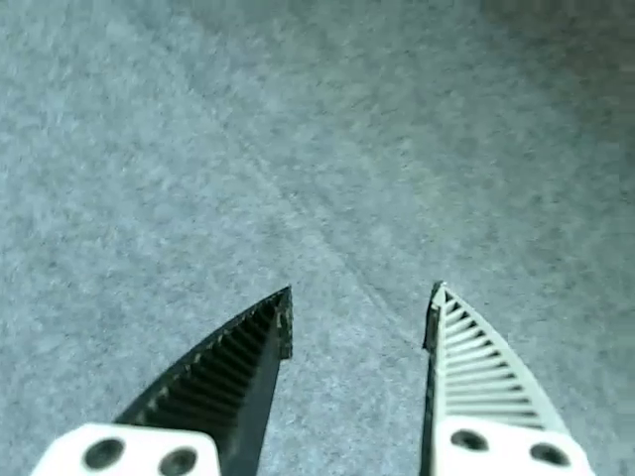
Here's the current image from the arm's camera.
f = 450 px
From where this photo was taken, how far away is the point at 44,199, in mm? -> The estimated depth of the point at 44,199 from the camera is 263 millimetres.
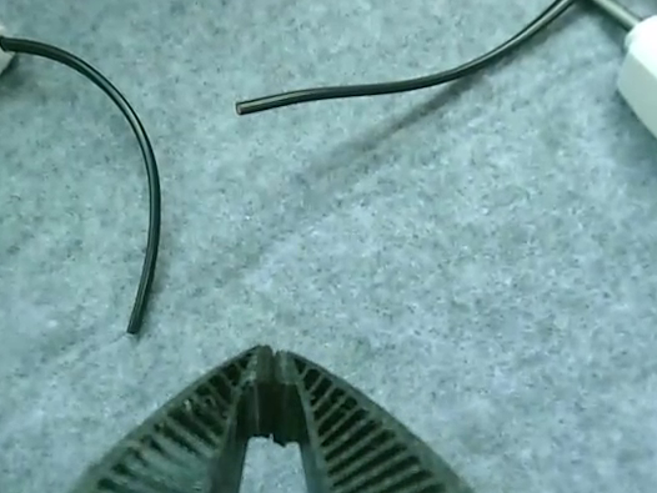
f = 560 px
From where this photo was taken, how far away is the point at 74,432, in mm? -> The estimated depth of the point at 74,432 from the camera is 170 millimetres.
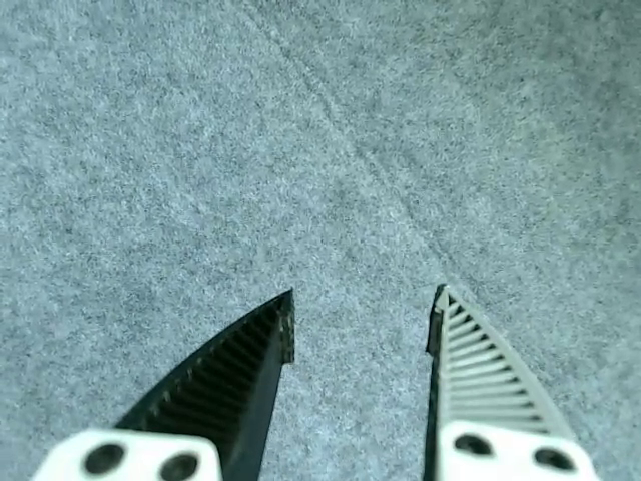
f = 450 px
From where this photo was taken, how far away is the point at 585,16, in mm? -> The estimated depth of the point at 585,16 from the camera is 212 millimetres.
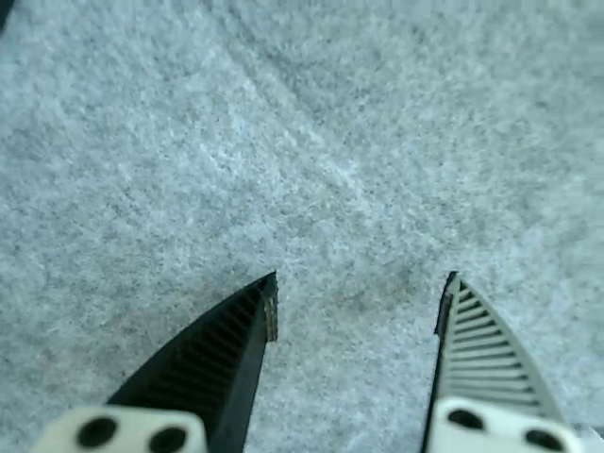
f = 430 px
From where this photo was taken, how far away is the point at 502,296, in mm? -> The estimated depth of the point at 502,296 from the camera is 135 millimetres.
